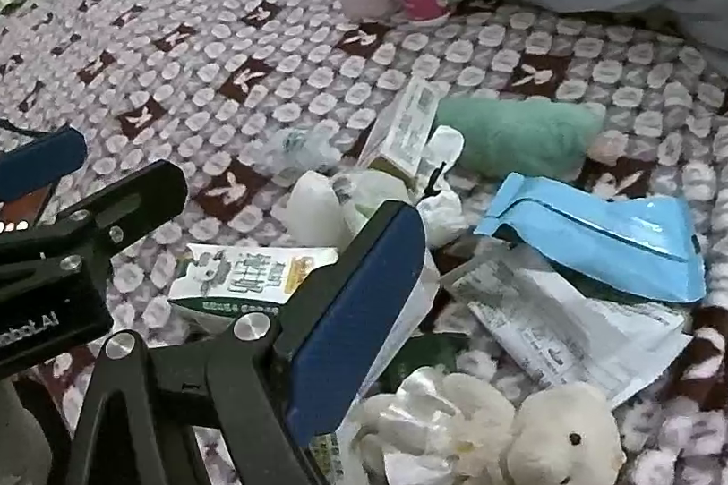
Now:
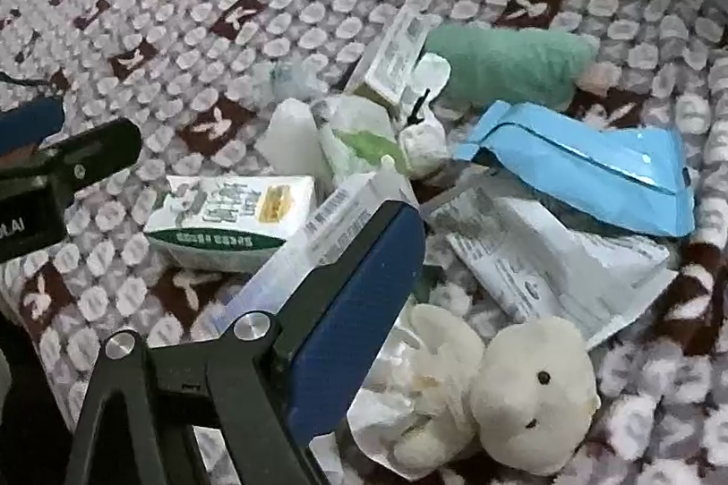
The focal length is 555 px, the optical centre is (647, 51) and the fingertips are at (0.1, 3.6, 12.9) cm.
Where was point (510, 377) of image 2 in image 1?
[543, 439]
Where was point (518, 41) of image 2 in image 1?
[528, 114]
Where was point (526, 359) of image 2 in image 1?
[556, 422]
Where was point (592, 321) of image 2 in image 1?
[613, 383]
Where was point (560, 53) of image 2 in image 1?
[569, 126]
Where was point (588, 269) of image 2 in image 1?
[607, 335]
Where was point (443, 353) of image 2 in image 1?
[478, 419]
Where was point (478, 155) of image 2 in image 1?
[499, 230]
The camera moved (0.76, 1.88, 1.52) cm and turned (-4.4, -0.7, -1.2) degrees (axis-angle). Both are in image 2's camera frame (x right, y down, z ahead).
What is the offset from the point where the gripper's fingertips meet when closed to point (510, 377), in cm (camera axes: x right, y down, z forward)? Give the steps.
Same point in image 1: (543, 439)
Lens distortion: too large to triangulate
Depth by eye ≈ 16.1 cm
Right of the camera ≈ -4.7 cm
Down from the camera ≈ 11.1 cm
From the fingertips = (right, down, depth) - fingertips = (-4.7, 11.1, 16.1) - (0.1, 3.6, 12.9) = (-4.8, 7.5, 3.2) cm
If I closed now, would that point be between the fingertips? no
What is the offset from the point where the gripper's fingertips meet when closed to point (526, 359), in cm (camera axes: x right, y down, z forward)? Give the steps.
Same point in image 1: (556, 422)
Lens distortion: large, but it has little effect on this depth
Without the rotation = (556, 422) rotated by (4.4, 0.7, 1.2) degrees = (560, 361)
Shift in x = 560 - 526 = 34 px
Pixels from centre = 560 - 647 = -87 px
Depth = (focal length * move right - pixels from centre * move ahead) / shift = (555 * 0.76 - (-87) * 1.52) / 34 = (421.8 - (-132.24)) / 34 = 554.04 / 34 = 16.3 cm
Right of the camera ≈ -4.1 cm
Down from the camera ≈ 10.4 cm
From the fingertips = (right, down, depth) - fingertips = (-4.1, 10.4, 16.3) - (0.1, 3.6, 12.9) = (-4.2, 6.8, 3.4) cm
If I closed now, would that point be between the fingertips? no
